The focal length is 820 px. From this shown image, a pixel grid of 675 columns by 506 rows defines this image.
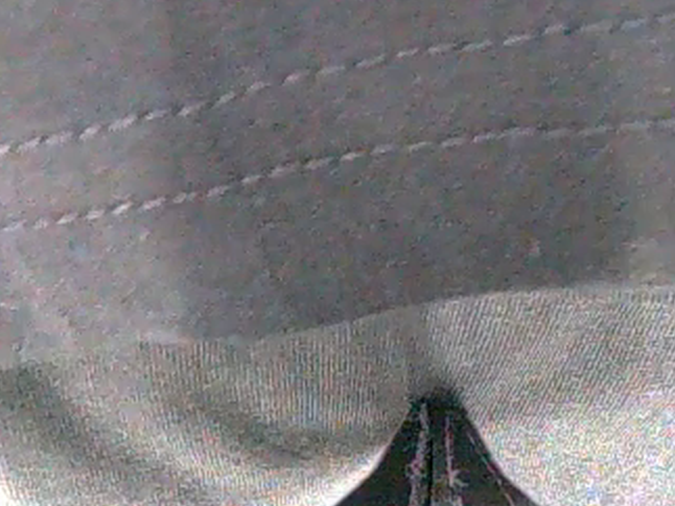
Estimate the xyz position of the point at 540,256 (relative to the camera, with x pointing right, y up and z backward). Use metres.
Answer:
(0.026, 0.000, -0.105)

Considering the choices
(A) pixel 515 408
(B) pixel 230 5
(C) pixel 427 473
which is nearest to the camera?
(B) pixel 230 5

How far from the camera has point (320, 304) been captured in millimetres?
110

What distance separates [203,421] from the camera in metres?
0.142

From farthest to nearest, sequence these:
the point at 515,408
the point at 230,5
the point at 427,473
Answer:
the point at 515,408
the point at 427,473
the point at 230,5

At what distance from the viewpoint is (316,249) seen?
4.18 inches

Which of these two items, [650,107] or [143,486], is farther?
[143,486]

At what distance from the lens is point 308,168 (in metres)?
0.101

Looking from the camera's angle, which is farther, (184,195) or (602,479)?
(602,479)

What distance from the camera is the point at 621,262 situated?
10.4 cm

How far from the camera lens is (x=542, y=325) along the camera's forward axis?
129 mm

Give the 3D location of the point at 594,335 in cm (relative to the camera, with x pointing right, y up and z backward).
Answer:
(4.2, -1.3, -13.0)

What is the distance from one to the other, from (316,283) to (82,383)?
0.160 feet

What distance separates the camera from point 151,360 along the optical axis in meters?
0.133

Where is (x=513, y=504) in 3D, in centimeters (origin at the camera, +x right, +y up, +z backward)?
(2.1, -3.0, -9.4)

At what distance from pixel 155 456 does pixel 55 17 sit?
0.269 ft

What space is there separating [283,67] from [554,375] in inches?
2.93

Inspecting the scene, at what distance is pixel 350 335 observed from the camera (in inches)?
5.15

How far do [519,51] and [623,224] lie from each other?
26 mm

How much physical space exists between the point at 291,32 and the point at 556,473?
108 millimetres

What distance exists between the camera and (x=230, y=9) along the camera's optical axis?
9.1cm

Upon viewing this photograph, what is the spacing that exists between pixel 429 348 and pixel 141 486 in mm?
60

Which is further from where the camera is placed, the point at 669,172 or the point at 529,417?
the point at 529,417
